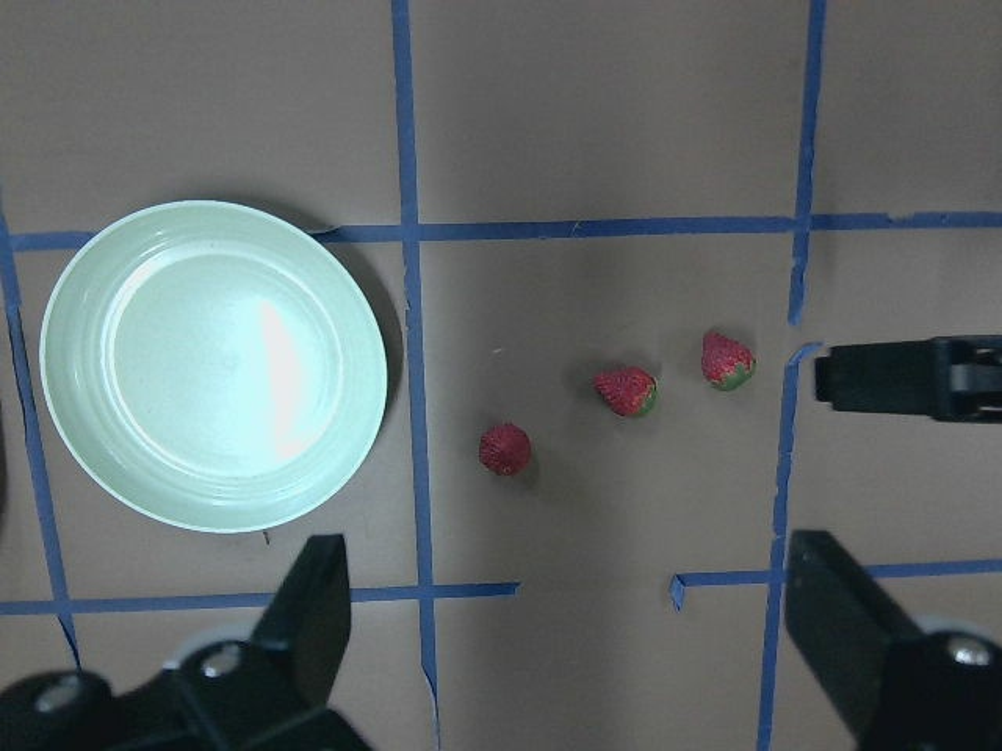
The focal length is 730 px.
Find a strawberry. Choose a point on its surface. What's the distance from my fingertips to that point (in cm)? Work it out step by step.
Where the fingertips would meet: at (565, 550), depth ~ 15.9 cm
Strawberry: at (628, 390), depth ~ 43.7 cm
Forward = object depth - fingertip depth = 43.7 - 15.9 = 27.8 cm
Right of the fingertips ~ 5.7 cm
Down from the fingertips ~ -2.8 cm
Total distance = sqrt(forward**2 + right**2 + down**2) = sqrt(27.8**2 + 5.7**2 + (-2.8)**2) = 28.5 cm
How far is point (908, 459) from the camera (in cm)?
48.8
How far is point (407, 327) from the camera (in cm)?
44.9
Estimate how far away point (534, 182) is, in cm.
43.3
